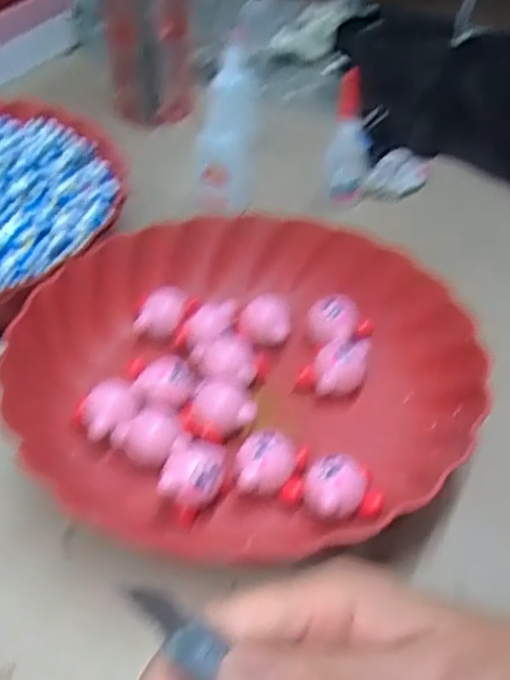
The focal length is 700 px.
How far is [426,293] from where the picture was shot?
412 mm

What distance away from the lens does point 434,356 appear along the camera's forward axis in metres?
0.40

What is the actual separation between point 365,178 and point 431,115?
106 millimetres

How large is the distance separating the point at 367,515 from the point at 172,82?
19.11 inches

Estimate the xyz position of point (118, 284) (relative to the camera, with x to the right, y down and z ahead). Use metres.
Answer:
(-0.085, -0.034, 0.442)

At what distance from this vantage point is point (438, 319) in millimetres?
404

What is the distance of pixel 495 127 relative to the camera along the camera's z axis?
1.945ft

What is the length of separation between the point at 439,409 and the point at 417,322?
58 millimetres

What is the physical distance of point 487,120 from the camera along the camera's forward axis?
1.953 feet

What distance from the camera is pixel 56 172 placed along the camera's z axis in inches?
19.38

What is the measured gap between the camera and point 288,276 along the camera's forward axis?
0.47 metres

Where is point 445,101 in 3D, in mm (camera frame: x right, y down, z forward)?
(155, -192, 610)

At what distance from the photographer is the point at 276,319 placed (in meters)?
0.42

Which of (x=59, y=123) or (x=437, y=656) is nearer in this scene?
(x=437, y=656)

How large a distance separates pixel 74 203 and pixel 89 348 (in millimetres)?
113

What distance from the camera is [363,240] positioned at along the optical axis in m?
0.44

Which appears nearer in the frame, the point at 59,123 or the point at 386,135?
the point at 59,123

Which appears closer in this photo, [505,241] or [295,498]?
[295,498]

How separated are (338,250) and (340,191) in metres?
0.12

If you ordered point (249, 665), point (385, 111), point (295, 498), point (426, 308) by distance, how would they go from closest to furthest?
point (249, 665)
point (295, 498)
point (426, 308)
point (385, 111)

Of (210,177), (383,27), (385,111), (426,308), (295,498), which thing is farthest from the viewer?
(383,27)

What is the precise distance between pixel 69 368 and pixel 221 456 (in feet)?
0.39

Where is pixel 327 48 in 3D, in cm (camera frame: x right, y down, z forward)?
(7.2, -28.9, 75.1)
